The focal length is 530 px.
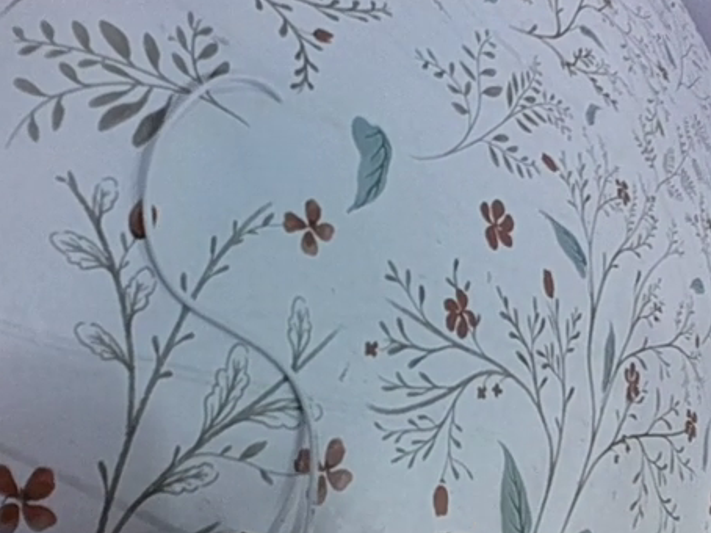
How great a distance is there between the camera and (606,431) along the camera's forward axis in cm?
17.6

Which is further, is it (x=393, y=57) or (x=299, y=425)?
(x=393, y=57)

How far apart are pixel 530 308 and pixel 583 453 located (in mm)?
56

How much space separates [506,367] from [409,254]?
4.6 cm

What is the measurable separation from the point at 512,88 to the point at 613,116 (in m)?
0.089

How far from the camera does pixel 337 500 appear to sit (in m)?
0.109

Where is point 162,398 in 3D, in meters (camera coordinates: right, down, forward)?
(-0.036, 0.025, 0.094)

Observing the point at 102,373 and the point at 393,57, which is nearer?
the point at 102,373

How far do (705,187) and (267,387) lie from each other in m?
0.352

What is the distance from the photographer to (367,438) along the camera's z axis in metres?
0.118

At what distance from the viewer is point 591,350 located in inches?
7.06

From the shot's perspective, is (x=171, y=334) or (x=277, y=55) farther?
(x=277, y=55)

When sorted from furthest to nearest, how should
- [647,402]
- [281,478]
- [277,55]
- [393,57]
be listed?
[647,402] > [393,57] > [277,55] > [281,478]

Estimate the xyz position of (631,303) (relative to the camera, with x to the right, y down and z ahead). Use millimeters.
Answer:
(118, 15, 207)

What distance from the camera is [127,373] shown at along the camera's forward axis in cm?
9.1

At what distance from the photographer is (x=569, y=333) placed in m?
0.173

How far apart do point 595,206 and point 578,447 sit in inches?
3.88

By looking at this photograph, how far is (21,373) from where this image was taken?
0.261 feet

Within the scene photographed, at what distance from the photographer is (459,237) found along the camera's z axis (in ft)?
0.494

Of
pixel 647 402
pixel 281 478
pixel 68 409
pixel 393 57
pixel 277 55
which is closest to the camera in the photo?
pixel 68 409

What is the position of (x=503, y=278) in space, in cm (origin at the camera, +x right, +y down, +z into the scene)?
(4.5, 0.3, 15.8)

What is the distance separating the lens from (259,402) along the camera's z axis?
105 mm

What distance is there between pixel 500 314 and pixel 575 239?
59 millimetres
